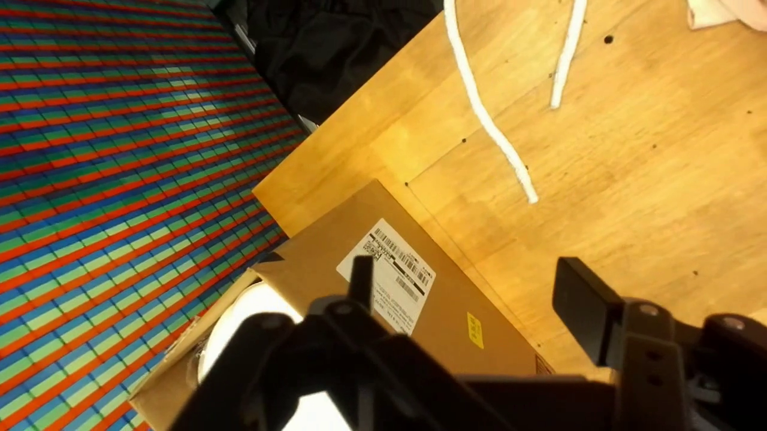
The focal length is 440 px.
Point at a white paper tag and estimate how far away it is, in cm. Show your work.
Location: (403, 274)
Edges: (358, 243), (422, 308)
Span in pixels = sqrt((422 - 358)^2 + (308 - 243)^2) = 91 px
Actual span: about 10.2 cm
Distance from the camera = focal length * actual span / span in pixels = 440 * 10.2 / 91 = 49.3 cm
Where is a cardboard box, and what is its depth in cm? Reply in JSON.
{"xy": [464, 333], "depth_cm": 52.5}
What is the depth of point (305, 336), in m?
0.116
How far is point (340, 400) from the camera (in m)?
0.116
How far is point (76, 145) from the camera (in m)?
0.811
